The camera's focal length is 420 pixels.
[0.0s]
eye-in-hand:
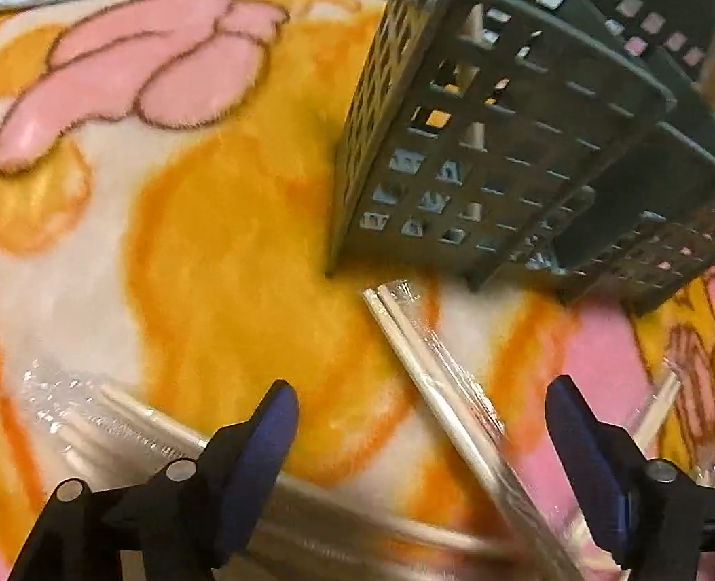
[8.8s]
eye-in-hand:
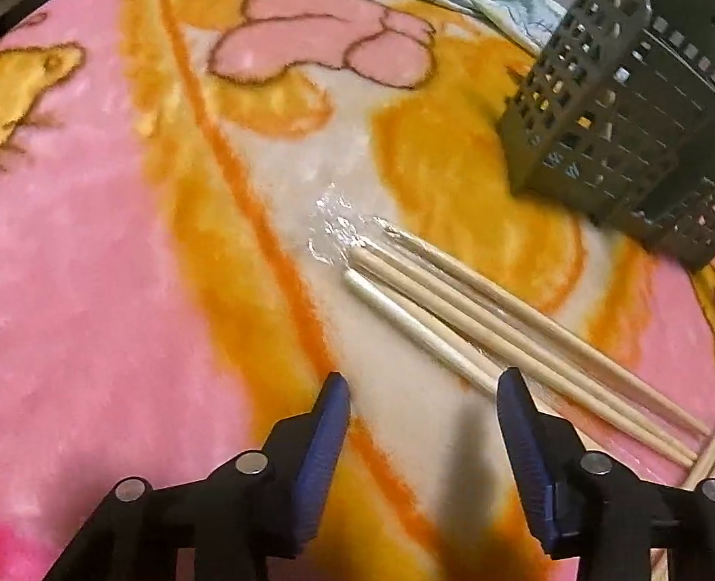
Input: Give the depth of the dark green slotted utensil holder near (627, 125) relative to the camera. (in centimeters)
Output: 15.2 centimeters.
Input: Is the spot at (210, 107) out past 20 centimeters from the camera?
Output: No.
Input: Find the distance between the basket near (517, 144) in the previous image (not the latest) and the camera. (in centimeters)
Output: 9.7 centimeters.
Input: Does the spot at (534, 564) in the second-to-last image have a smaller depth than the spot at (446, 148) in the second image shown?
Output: Yes.
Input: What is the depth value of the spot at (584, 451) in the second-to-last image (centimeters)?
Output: 8.2 centimeters.
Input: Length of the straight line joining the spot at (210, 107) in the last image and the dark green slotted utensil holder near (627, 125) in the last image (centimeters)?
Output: 19.1 centimeters.
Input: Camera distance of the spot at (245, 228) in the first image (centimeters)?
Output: 14.6 centimeters.
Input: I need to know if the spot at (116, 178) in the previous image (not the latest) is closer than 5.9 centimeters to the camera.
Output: No.
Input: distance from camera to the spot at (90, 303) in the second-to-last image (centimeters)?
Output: 11.9 centimeters.
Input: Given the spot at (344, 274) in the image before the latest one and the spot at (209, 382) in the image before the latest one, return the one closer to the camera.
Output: The spot at (209, 382) in the image before the latest one.
